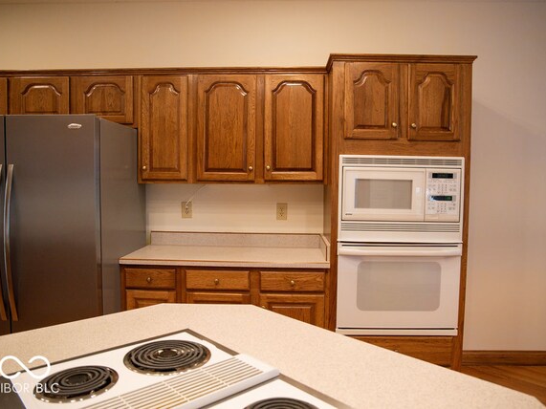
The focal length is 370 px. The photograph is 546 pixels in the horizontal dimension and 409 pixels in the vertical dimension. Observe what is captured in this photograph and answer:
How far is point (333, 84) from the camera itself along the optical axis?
7.34 ft

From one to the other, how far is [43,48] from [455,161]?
3193mm

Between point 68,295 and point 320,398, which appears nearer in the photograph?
point 320,398

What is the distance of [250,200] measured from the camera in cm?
289

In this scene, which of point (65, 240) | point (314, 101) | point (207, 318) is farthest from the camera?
point (314, 101)

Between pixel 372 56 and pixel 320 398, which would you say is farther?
pixel 372 56

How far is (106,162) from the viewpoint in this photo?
221cm

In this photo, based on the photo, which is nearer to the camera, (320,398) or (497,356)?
(320,398)

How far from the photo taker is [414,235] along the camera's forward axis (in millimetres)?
2218

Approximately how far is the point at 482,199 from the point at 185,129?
89.3 inches

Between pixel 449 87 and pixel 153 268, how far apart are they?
7.15 feet

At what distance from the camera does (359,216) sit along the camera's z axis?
2.23 m

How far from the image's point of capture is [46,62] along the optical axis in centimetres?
295

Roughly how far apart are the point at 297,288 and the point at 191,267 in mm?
696

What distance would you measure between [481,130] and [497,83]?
38 cm

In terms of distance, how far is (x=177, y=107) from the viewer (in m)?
2.58

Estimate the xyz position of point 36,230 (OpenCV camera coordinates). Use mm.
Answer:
(-1345, 150, 2098)

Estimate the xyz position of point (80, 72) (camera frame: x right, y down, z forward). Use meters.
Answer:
(-1.36, -0.94, 2.60)

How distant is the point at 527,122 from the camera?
2.73m

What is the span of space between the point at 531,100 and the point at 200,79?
246 centimetres

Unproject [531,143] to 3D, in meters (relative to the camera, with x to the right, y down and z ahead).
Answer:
(1.95, -0.46, 2.73)

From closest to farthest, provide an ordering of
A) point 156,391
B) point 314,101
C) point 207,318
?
point 156,391 → point 207,318 → point 314,101

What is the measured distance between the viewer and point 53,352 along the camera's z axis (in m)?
0.90
